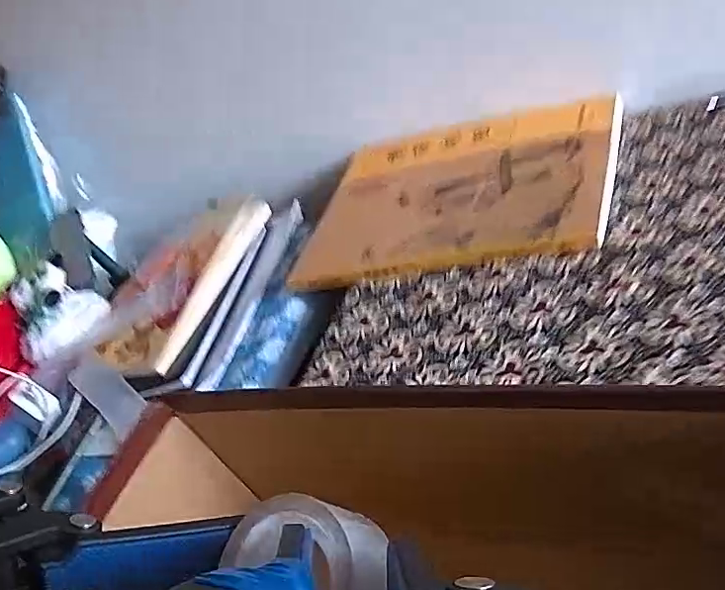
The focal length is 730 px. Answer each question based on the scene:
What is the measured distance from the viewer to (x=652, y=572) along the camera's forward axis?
26.7 cm

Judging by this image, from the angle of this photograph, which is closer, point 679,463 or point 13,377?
point 679,463

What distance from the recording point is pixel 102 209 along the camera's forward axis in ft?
2.76

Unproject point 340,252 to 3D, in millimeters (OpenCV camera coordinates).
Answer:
(-17, -33, 571)

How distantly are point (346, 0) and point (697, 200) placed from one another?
1.066ft

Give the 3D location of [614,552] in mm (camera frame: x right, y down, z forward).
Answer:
(104, 104, 278)

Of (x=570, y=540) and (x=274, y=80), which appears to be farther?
(x=274, y=80)

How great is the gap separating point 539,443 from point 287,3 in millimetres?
481

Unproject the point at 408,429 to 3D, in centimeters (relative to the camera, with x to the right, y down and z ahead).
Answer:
(1.7, 5.0, 27.3)

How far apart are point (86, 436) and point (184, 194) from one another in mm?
315

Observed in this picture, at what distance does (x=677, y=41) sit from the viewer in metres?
0.50

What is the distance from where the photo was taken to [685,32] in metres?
0.49

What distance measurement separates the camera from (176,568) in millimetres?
163

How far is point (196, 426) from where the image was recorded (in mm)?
344

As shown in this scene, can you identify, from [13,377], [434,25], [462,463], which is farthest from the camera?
[13,377]

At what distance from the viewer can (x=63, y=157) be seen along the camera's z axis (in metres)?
0.82

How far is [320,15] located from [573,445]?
0.47 meters

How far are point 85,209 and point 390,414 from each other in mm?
654

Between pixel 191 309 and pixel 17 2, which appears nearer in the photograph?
pixel 191 309

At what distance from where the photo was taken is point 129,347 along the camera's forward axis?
624 millimetres

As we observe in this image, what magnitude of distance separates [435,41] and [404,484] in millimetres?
404

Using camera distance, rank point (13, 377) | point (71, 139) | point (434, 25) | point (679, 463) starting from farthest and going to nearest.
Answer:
point (71, 139), point (13, 377), point (434, 25), point (679, 463)

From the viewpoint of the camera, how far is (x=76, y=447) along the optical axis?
58.3cm
